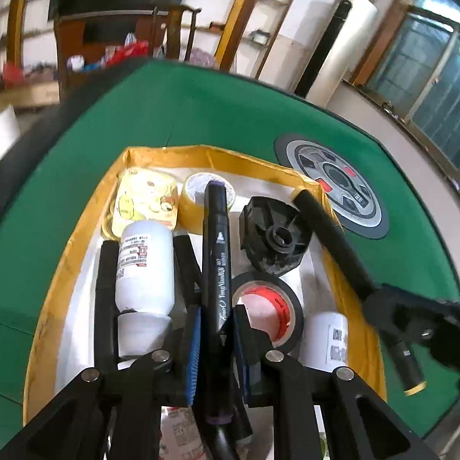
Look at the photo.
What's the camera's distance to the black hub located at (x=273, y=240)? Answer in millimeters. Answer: I'd estimate 156 mm.
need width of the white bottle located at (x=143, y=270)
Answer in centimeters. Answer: Around 3.0 cm, I'd say.
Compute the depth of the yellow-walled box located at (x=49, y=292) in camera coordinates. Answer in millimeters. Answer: I'd estimate 95 mm.
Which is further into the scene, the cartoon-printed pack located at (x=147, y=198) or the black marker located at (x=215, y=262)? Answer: Looks like the cartoon-printed pack.
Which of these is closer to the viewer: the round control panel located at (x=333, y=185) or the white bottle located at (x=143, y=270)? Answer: That would be the white bottle.
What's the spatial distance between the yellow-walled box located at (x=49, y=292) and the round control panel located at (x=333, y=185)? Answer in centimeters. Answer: Roughly 33.2 cm.
